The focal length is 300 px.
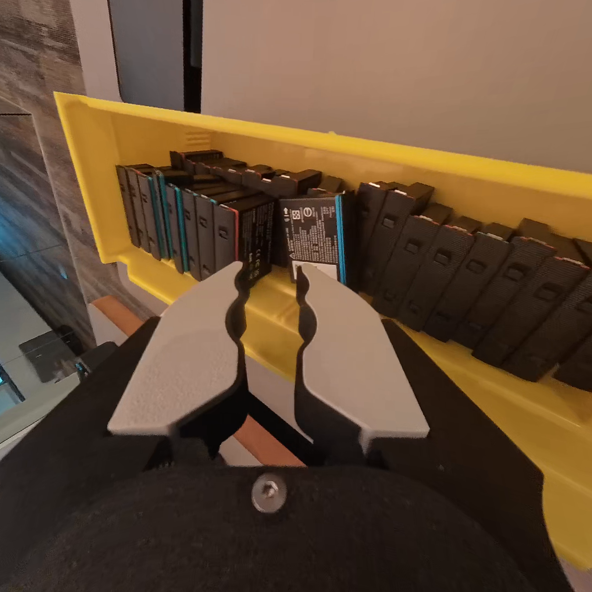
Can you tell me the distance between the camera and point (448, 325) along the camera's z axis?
0.500ft

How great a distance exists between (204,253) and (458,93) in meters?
0.15

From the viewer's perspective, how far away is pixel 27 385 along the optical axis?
11.209 ft

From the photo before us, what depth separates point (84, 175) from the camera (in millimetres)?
173

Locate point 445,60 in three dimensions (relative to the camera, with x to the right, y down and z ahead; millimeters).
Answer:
(69, -110, 141)

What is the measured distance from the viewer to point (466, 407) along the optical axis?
7.2 centimetres

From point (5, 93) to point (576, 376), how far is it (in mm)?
3252

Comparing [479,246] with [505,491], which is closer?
[505,491]

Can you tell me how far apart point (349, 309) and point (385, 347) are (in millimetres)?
19

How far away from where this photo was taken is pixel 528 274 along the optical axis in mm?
127

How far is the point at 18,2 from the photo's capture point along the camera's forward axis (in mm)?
1415

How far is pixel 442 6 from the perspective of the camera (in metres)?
0.13

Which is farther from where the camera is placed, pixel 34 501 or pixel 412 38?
pixel 412 38

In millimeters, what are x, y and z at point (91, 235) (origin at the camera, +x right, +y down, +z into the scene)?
(-1567, -464, 2124)

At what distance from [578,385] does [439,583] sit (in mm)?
133

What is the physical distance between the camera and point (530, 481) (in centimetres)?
6.1

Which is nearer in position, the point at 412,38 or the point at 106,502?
the point at 106,502
